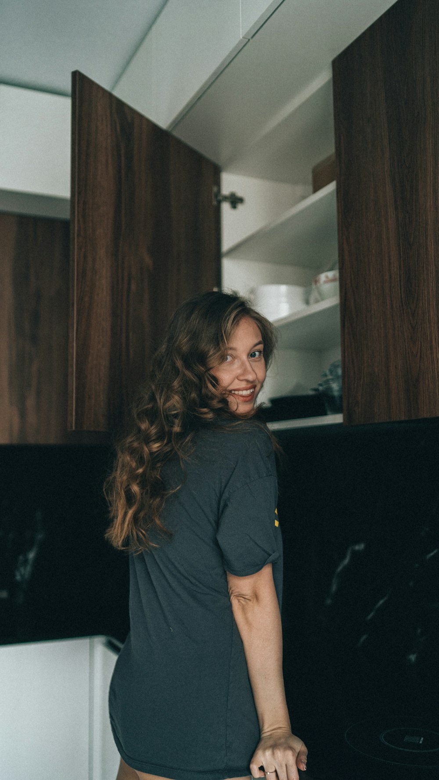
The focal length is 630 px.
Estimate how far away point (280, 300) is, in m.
1.593
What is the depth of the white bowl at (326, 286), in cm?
139.9
